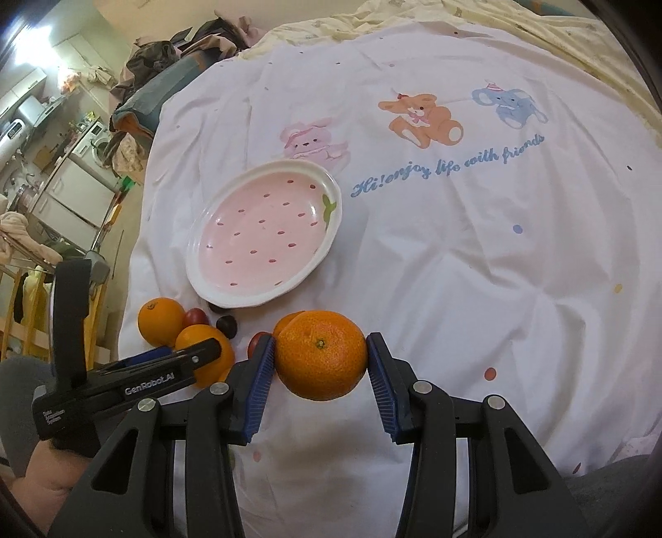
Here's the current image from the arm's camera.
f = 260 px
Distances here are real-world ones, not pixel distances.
Distance between the spot at pixel (350, 134) and the spot at pixel (119, 309) please
Tell me briefly. They're about 157.4 cm apart.
From the camera, how far is the spot at pixel (119, 309)? Tell me briefly. Estimated at 117.3 cm.
Along the viewing direction, how far away is the spot at pixel (411, 316)? Tell me briefly. It's about 19.2 cm away.
What is the distance between the spot at pixel (467, 223) and the spot at pixel (244, 430), measured point to point? Tell me briefly. About 23.9 cm, straight-line.
Using depth, how far is the spot at pixel (411, 316) from the spot at pixel (432, 136)? Tell me briefly. Around 22.9 cm.
